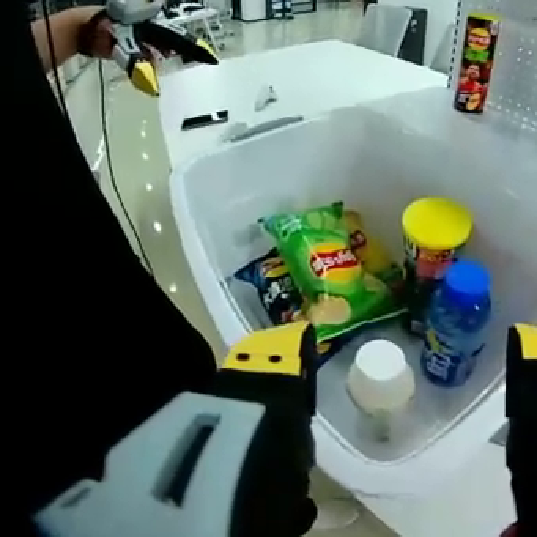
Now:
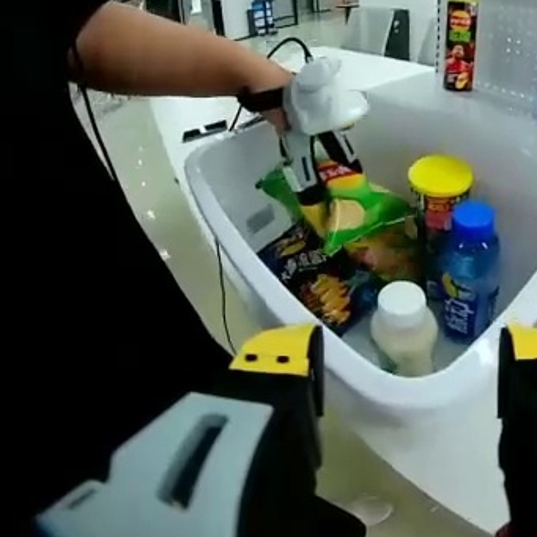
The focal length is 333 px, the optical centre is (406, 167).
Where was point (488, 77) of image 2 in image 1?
[502, 99]
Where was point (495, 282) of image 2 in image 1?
[480, 340]
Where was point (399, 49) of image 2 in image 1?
[413, 50]
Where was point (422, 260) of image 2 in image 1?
[410, 300]
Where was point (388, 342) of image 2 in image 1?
[363, 398]
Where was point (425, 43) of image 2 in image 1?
[441, 49]
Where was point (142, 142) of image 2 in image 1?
[146, 116]
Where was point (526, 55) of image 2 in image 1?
out of view
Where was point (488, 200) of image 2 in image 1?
[486, 248]
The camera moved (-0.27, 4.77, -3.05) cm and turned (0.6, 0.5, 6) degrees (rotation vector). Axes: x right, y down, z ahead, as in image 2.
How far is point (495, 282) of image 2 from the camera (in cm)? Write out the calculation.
Match in image 1: (480, 340)
Lens distortion: too large to triangulate
Depth ~ 32.2 cm
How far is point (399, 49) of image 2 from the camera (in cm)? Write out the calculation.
Match in image 1: (413, 50)
Lens distortion: too large to triangulate
Depth ~ 317.0 cm
